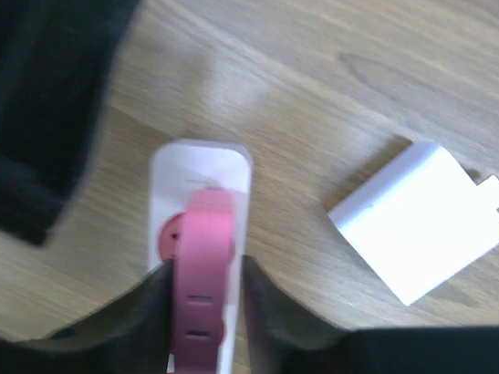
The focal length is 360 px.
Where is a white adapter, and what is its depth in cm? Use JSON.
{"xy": [420, 221], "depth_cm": 15.7}
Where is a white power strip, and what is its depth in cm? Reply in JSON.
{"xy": [187, 166], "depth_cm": 16.0}
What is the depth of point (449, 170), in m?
0.150
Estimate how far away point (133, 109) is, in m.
0.185
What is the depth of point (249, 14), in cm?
16.8
